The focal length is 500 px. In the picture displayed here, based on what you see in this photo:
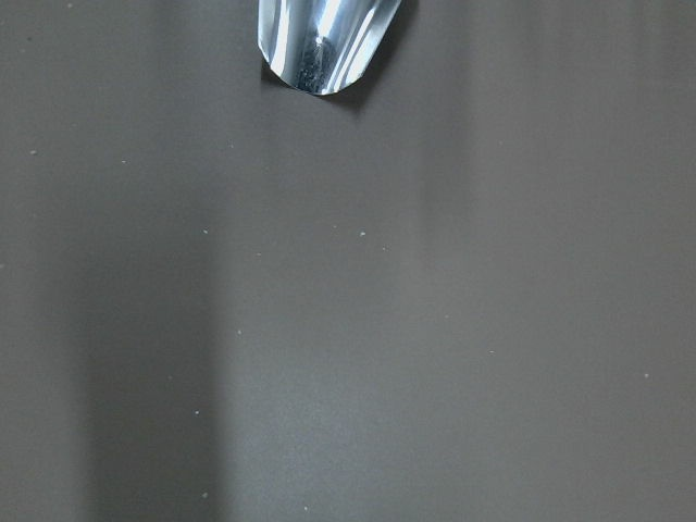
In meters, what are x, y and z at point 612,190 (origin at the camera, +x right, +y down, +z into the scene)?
(0.183, -0.048, 0.350)

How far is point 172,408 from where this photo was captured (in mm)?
329

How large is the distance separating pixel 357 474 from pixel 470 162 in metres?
0.225

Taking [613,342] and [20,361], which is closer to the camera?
[20,361]

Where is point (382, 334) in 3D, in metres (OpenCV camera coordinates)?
(0.022, 0.051, 0.340)

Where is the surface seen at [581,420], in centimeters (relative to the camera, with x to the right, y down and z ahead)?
(16.3, 11.3, 35.4)

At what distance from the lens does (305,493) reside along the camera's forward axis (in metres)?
0.339

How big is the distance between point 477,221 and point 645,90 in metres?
0.150

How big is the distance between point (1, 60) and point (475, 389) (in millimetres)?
375

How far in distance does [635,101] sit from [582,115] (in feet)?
0.132

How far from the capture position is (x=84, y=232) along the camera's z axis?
0.321 m

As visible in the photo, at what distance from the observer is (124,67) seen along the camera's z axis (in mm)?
320

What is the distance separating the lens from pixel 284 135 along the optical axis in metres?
0.330

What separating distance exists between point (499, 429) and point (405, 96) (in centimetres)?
23.7

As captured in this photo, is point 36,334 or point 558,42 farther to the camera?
point 558,42

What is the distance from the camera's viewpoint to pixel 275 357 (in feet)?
1.096

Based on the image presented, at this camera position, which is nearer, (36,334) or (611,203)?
(36,334)

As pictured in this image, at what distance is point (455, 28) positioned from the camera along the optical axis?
1.106ft

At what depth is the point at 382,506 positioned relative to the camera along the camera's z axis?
343mm

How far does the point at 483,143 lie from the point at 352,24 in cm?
11.5

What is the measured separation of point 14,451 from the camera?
321 mm
